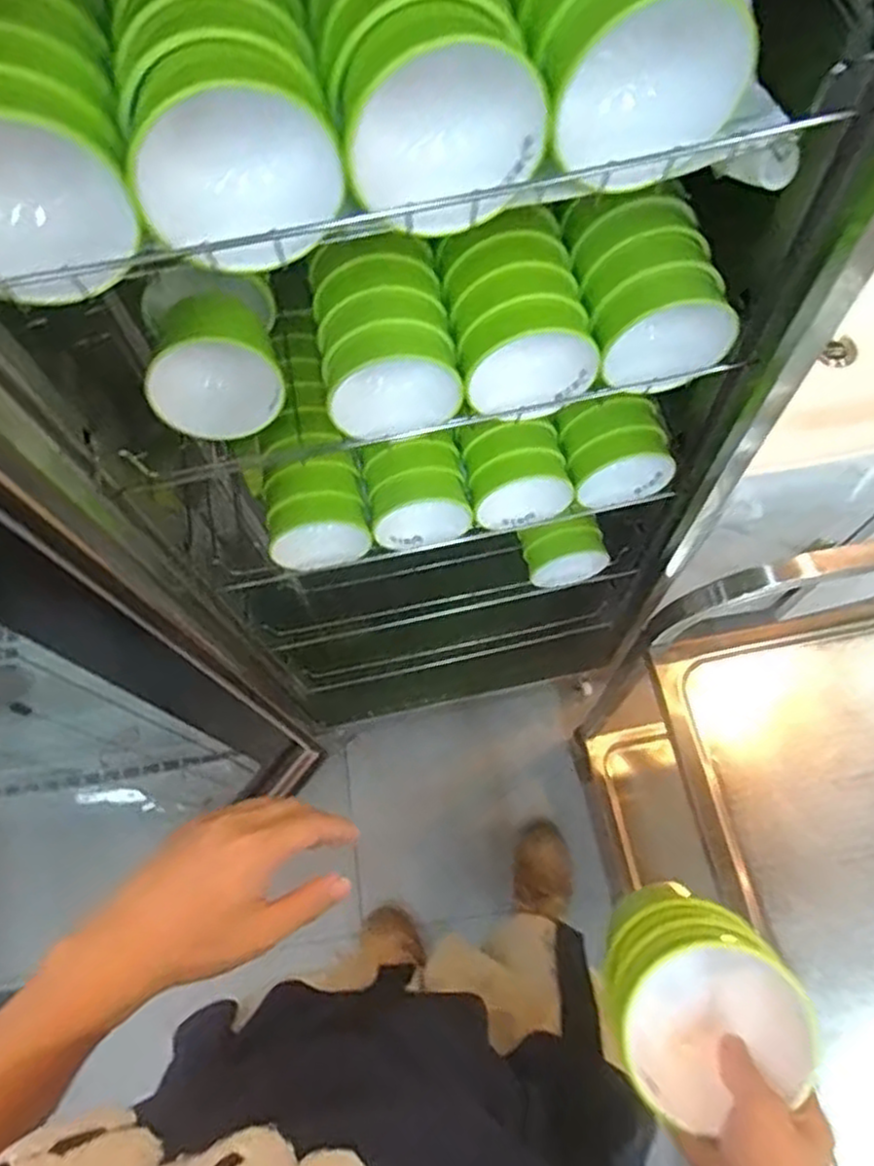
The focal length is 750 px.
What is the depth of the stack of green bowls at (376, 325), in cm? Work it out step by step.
Endpoints: (363, 239), (403, 437)
Actual span ≈ 17.4 cm
Span in pixels = √((403 - 363)² + (437 - 239)²) = 202 px
Depth = focal length × actual span / span in pixels = 750 × 17.4 / 202 = 64.6 cm
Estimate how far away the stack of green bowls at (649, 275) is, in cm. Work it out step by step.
Endpoints: (624, 194), (676, 386)
Actual span ≈ 16.7 cm
Span in pixels = √((676 - 624)² + (386 - 194)²) = 199 px
Depth = focal length × actual span / span in pixels = 750 × 16.7 / 199 = 62.9 cm
